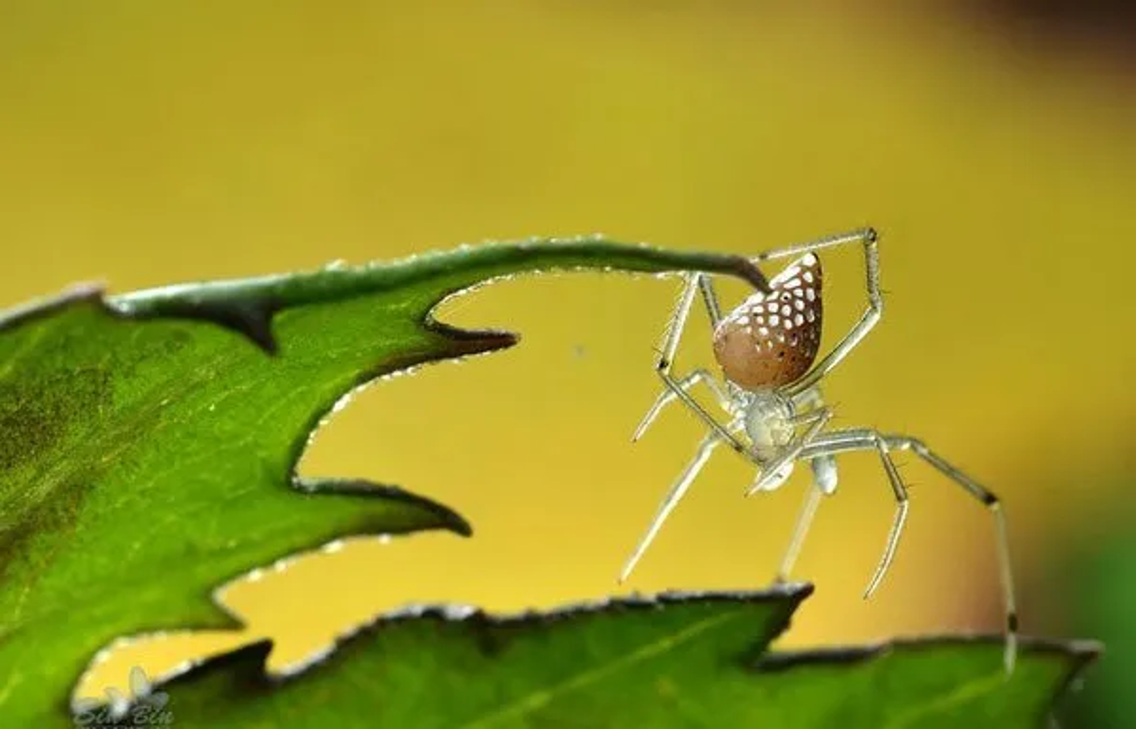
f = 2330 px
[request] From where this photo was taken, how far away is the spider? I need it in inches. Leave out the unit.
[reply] 1.9
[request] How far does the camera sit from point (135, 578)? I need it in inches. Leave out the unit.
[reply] 1.3
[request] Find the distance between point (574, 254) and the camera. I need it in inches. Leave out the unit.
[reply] 1.1
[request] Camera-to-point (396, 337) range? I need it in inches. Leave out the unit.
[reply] 1.2
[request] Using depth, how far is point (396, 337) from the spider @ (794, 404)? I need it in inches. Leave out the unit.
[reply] 0.7
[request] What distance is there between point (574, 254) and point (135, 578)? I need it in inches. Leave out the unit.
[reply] 0.3
